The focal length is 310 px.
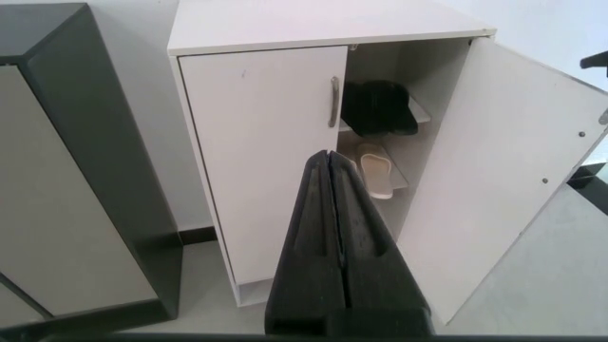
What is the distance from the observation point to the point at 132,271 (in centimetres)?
71.4

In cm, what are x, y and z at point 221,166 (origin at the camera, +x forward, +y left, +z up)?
(56.7, 14.1, 1.2)

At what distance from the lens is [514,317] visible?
0.969 m

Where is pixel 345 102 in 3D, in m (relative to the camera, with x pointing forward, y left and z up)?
(0.699, -0.098, 0.158)

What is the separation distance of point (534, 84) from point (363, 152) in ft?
1.467

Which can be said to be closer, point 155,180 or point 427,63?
point 427,63

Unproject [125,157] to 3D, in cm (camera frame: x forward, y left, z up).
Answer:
(68.8, 38.0, 3.5)

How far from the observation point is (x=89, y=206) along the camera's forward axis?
1.850ft

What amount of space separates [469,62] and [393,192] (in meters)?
0.428

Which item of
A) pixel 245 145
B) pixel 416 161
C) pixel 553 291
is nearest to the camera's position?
pixel 245 145

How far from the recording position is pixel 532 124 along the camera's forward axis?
508 millimetres

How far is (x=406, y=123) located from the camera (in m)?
0.654

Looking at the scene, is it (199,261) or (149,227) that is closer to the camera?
(149,227)

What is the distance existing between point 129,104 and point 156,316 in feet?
1.913

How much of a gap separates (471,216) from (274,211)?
42.3 cm

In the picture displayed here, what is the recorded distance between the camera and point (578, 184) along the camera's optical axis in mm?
1402

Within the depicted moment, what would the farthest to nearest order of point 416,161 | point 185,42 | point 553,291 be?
point 553,291 → point 416,161 → point 185,42

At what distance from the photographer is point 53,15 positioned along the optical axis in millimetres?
532

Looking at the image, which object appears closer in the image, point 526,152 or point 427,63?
point 526,152

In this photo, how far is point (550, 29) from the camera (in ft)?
2.937

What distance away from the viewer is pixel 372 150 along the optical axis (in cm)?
91.5

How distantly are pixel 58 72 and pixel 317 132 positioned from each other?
407 mm

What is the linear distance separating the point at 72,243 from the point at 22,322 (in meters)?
0.348
